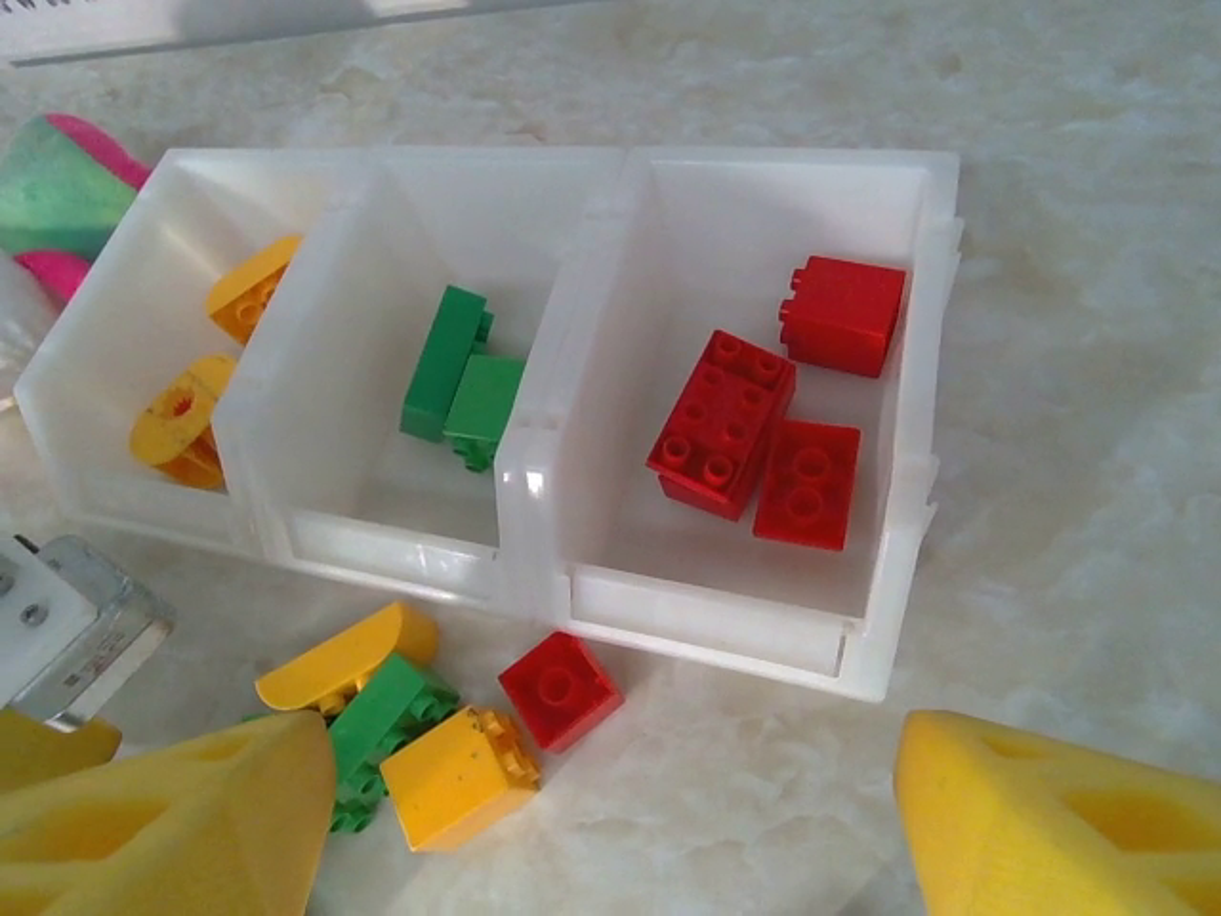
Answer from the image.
From the camera, how far is the red lego at (558, 686)?
=> 26.6cm.
Width of the red lego at (558, 686) please.
=> 3.2cm.
Quick check: width of the yellow lego at (464, 773)?
=> 4.7cm.
What distance is the yellow curved brick at (319, 678) from the camera at?
=> 27.8cm.
distance from camera to the yellow lego at (464, 773)?
=> 25.0cm.
Please estimate how far the yellow curved brick at (319, 678) lies from the red lego at (558, 686).
=> 9.1cm.
